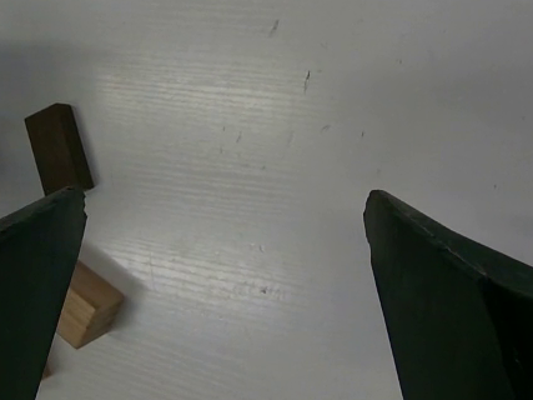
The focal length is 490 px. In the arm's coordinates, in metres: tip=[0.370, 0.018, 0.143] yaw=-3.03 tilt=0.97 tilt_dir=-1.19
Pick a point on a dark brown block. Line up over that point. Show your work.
Dark brown block: at (58, 148)
Where the gripper would land: (318, 183)
Offset right in the picture ~ -0.166 m
Offset up in the picture ~ 0.020 m
Picture right, in the arm's axes = (cos(yaw), sin(yaw)) = (cos(-3.03), sin(-3.03)) = (-0.994, -0.111)
Picture up, in the arm's axes = (-sin(yaw), cos(yaw)) = (0.111, -0.994)
Move = offset right * picture right + offset up * picture up = -0.166 * (-0.994, -0.111) + 0.020 * (0.111, -0.994) = (0.167, -0.001) m
New position = tip + move = (0.370, 0.018) + (0.167, -0.001) = (0.537, 0.017) m
Length of the move = sqrt(0.167**2 + (-0.001)**2) = 0.167 m
Lined up already (within 0.02 m)? 0.167 >= 0.02, so no
